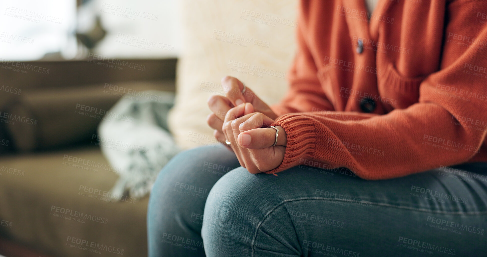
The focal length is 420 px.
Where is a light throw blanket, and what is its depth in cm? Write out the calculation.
Location: (137, 140)
Opposite edges: (128, 196), (147, 90)
Size in the image = √((147 - 128)² + (196 - 90)²) = 108 px
Real size ≈ 36.0 cm
Distance = focal length · real size / size in the image = 420 · 36.0 / 108 = 140.0 cm
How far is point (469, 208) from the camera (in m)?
0.762
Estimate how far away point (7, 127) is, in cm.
156.5
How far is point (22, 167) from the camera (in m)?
1.487
